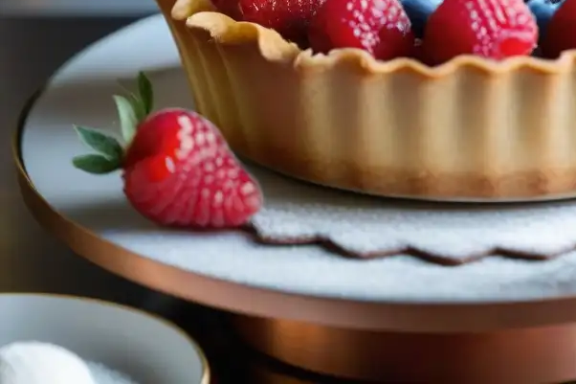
Q: The whole strawberry at <172, 166> width? No need to be exact. Tell me briefly.
A: roughly 3 cm
Q: What's the real length of the whole strawberry at <172, 166>, longest dimension? No need to be exact. Tell me briefly.
A: Roughly 5 cm.
Q: Depth reading at the raspberry at <480, 21>? No need to be exact. Answer in a sentence.
A: The depth is 55 cm.
